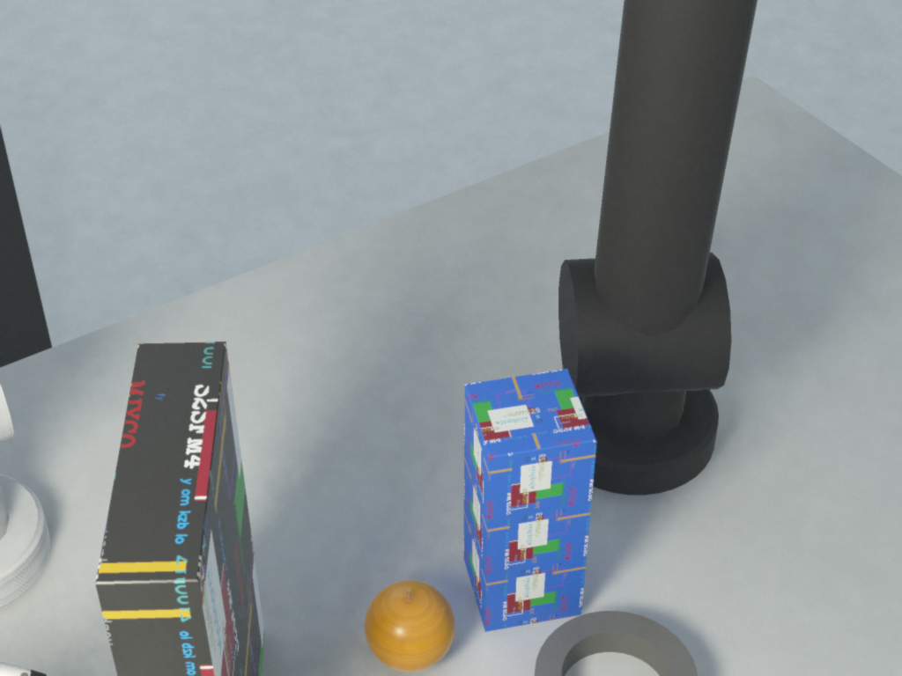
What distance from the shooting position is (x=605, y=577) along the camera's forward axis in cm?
116.7

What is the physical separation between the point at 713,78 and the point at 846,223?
57.0cm

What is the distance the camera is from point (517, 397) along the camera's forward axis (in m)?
1.048

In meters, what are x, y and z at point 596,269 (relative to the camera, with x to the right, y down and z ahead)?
(0.108, -0.051, 1.146)

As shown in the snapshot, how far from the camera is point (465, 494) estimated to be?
1.126m

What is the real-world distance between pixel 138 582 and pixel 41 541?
1.283 ft

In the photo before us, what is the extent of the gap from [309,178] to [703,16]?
2.201 m

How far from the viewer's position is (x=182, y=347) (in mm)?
933

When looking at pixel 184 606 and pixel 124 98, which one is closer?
pixel 184 606

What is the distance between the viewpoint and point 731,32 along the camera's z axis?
0.946 metres

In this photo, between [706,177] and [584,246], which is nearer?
[706,177]

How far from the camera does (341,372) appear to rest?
1336 mm

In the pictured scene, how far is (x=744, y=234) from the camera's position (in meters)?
1.480

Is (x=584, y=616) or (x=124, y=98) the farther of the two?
(x=124, y=98)

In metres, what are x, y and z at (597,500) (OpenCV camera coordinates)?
(0.116, 0.129, 1.226)

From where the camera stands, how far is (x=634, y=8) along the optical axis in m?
0.954

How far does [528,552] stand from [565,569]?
38 mm

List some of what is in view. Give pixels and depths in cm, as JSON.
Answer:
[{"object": "box", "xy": [527, 497], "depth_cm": 104.1}]
